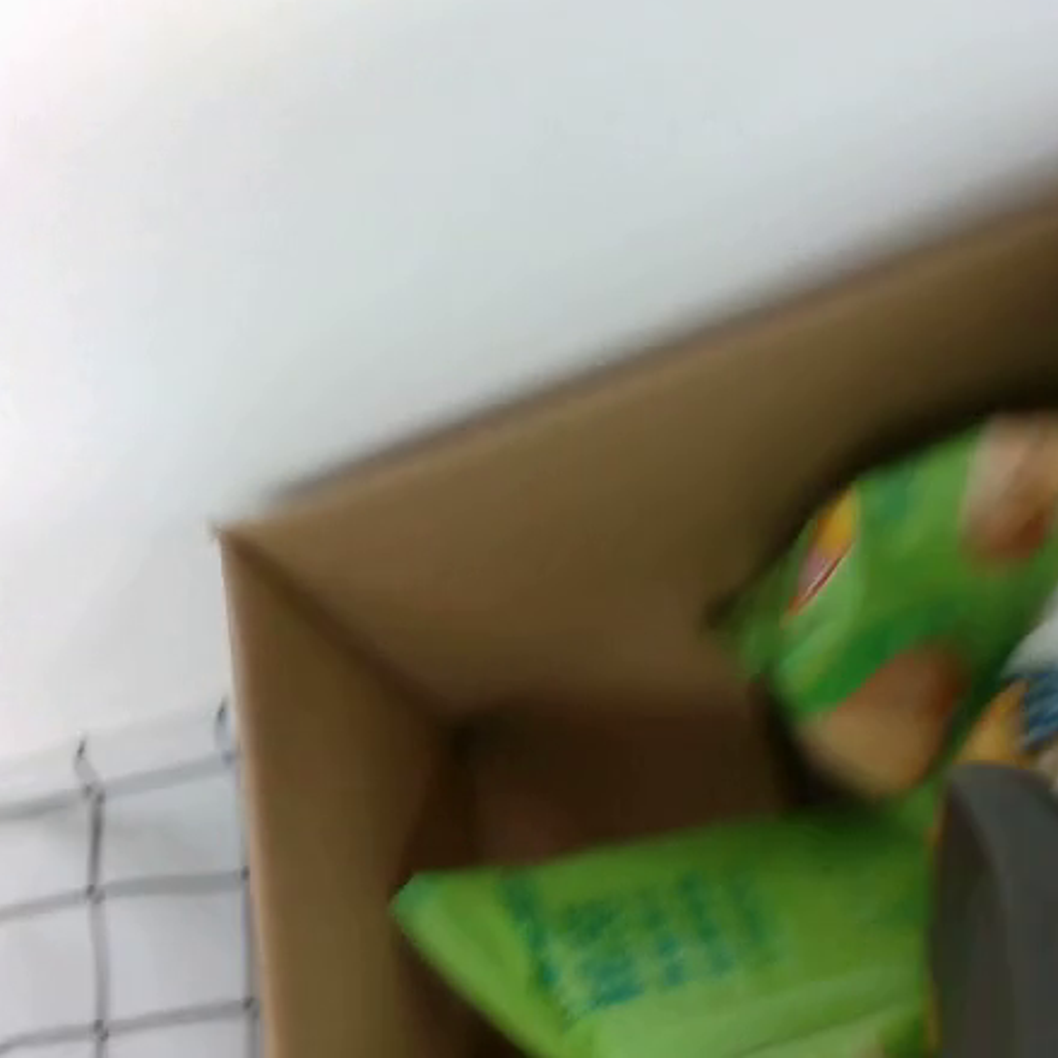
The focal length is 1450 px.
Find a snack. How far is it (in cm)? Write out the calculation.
Position in the image: (883, 626)
Opposite edges: (798, 735), (1051, 413)
Apparent size = √((1051 − 798)² + (735 − 413)²) = 410 px
True size ≈ 9.1 cm
Depth = focal length × true size ÷ apparent size = 1450 × 9.1 ÷ 410 = 32.2 cm
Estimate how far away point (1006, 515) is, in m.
0.314
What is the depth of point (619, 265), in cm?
34.2
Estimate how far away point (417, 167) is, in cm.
30.6
